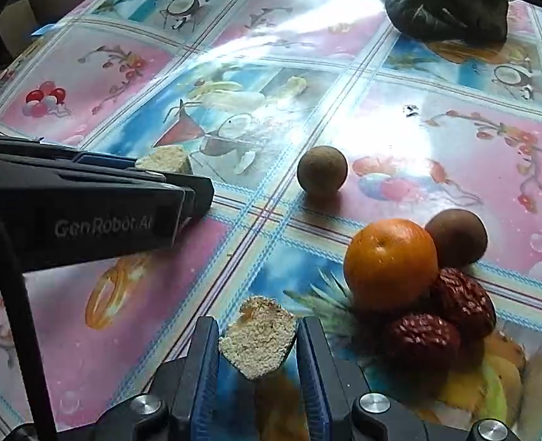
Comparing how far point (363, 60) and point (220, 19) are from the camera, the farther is point (220, 19).
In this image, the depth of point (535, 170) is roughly 17.5cm.
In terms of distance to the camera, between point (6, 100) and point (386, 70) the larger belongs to point (6, 100).
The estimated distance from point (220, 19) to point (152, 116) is 14.1cm.
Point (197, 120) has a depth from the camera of 24.0cm.
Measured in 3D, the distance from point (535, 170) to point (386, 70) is 12.7cm.
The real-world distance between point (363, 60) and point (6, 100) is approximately 32.0cm.
